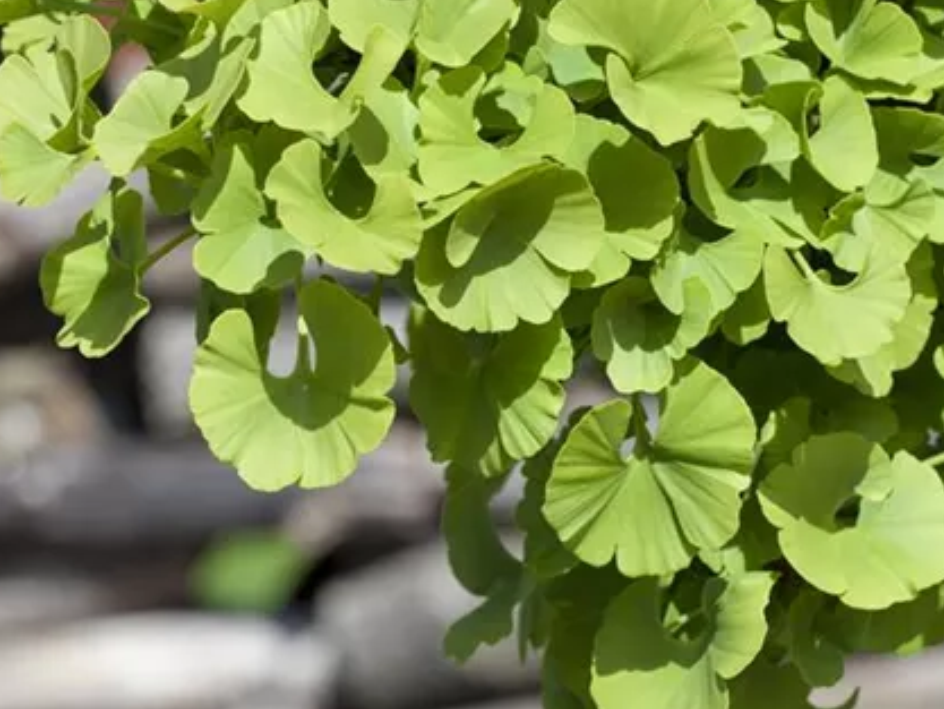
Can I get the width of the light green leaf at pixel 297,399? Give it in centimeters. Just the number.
5.5

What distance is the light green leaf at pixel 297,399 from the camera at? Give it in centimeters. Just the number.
85.1

